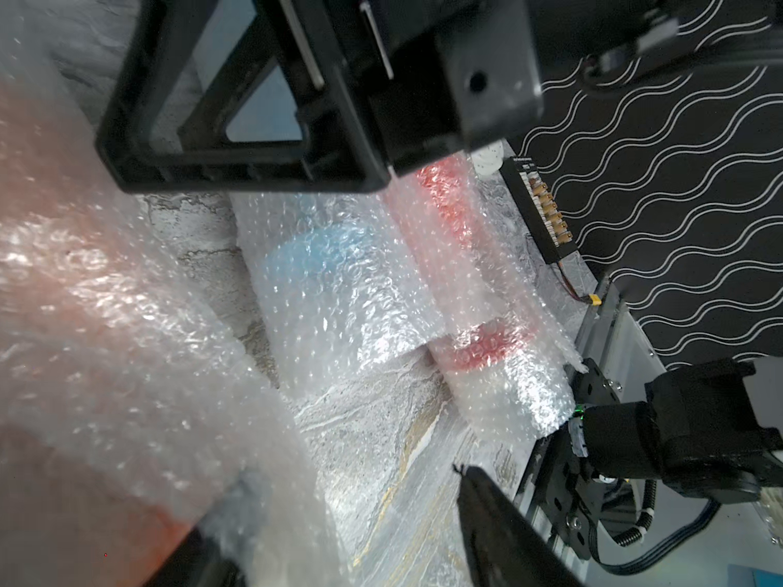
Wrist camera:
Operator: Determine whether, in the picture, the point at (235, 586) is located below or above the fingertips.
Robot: In the picture, the point at (235, 586) is below the fingertips.
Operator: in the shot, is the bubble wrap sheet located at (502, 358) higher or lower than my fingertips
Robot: In the shot, the bubble wrap sheet located at (502, 358) appears higher than the fingertips.
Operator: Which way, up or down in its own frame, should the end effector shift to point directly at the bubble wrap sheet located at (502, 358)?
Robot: Move down.
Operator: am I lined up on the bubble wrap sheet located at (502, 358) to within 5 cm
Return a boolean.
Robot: False
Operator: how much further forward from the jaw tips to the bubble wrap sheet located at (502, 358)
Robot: 13.3 cm more.
